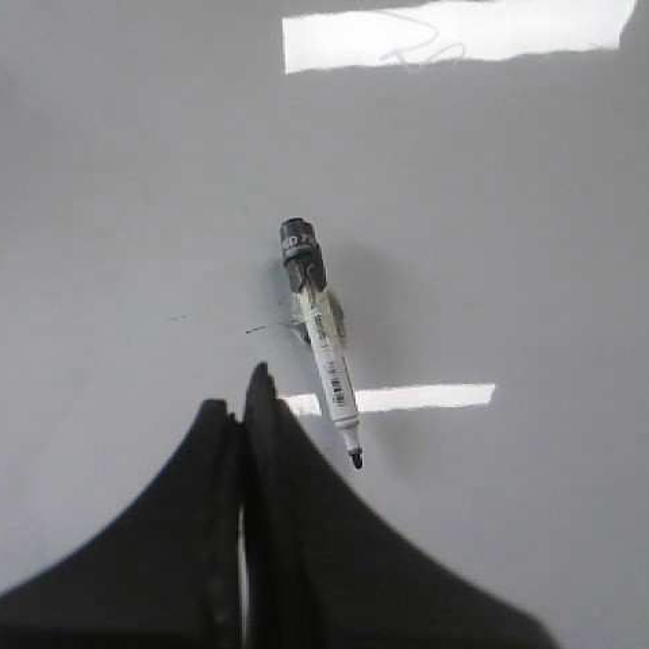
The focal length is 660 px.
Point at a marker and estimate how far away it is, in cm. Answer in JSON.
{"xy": [302, 250], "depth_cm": 35.9}
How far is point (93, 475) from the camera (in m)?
0.361
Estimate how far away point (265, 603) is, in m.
0.088
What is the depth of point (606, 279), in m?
0.387
